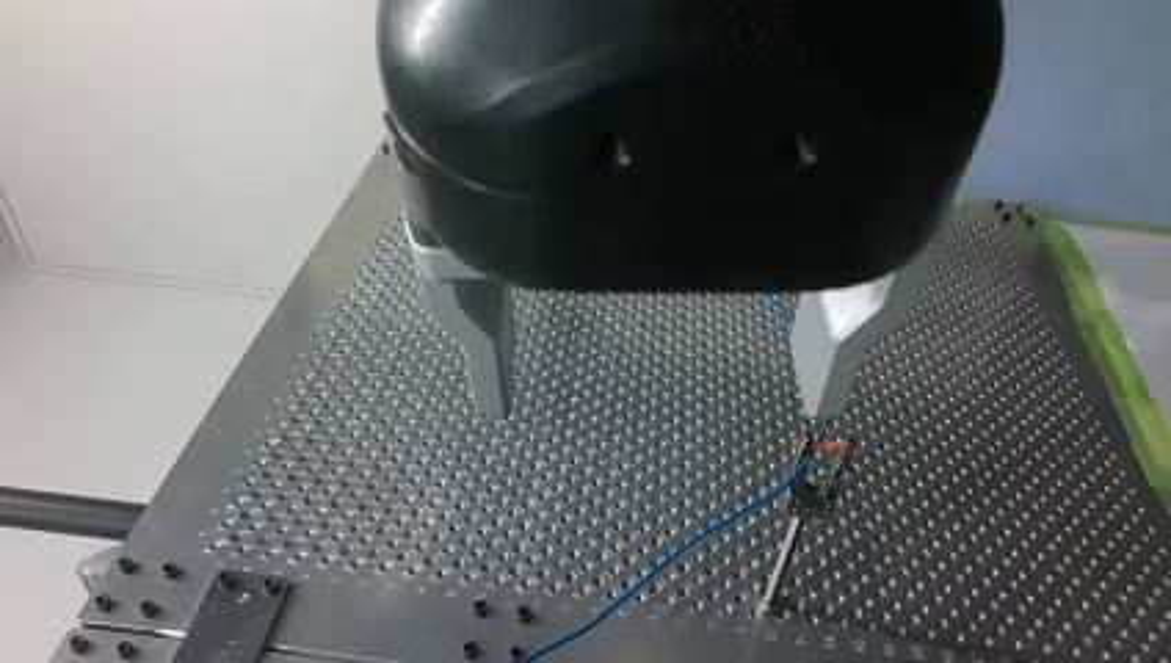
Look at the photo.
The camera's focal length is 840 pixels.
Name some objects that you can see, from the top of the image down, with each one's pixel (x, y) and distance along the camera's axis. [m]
- metal rod: [64, 515]; 0.640 m
- metal rod: [769, 598]; 0.580 m

